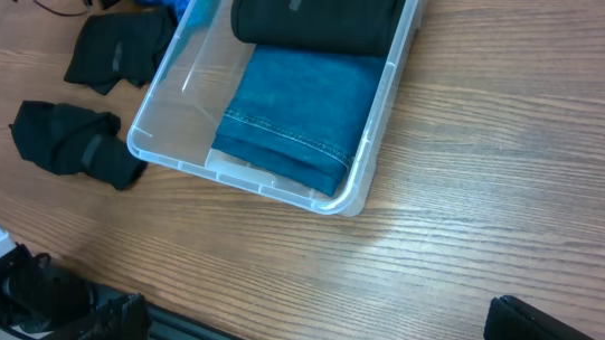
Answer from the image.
would 20 centimeters of forward travel leave the gripper short of the jeans at pixel column 291, row 128
Yes

Sideways, where's the jeans at pixel column 291, row 128 compared to the fingertips (centimeters)? A rough figure will do. Just the number. Use signs: + is right.
-3

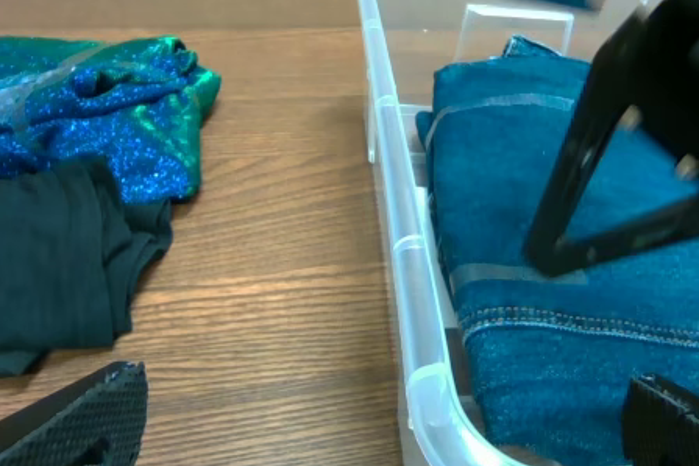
would 23 centimeters of forward travel leave the gripper short of the black garment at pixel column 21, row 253
No

Sideways, where's the black garment compared to the fingertips (centimeters)? A rough figure will do. Just the number. Count right as positive.
-19

